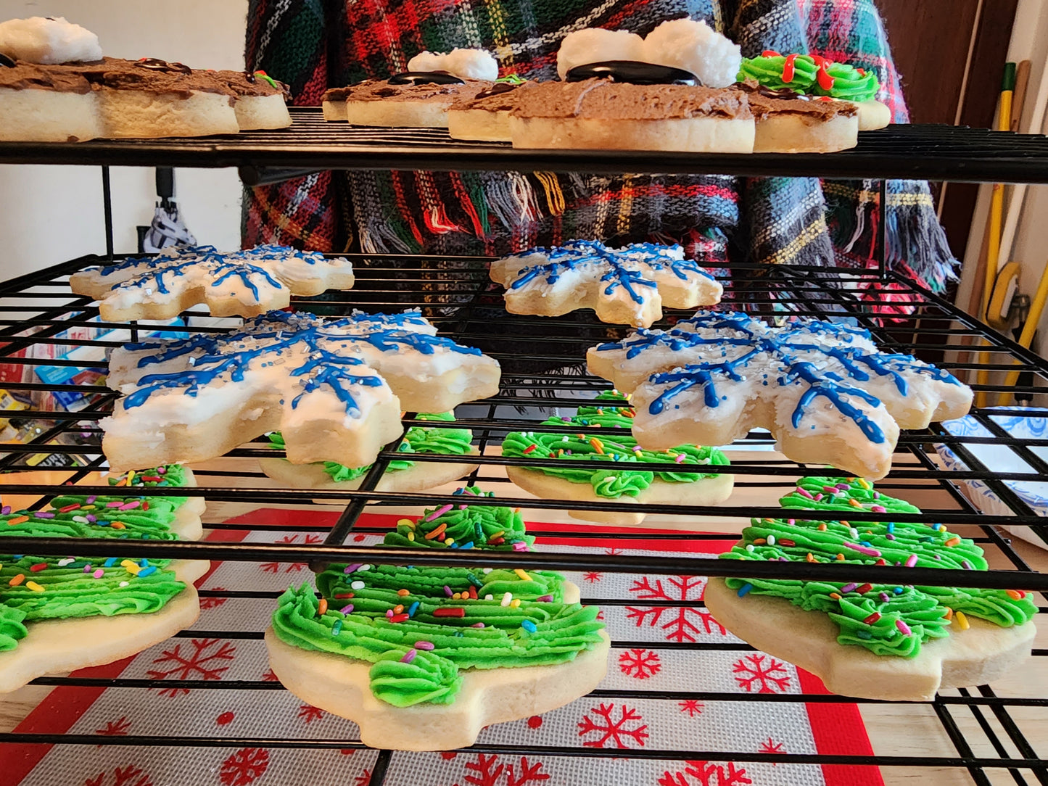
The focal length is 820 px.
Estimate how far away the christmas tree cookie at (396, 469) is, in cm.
33.6
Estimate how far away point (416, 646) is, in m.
0.229
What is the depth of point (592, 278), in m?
0.294
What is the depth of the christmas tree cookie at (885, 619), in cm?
24.2
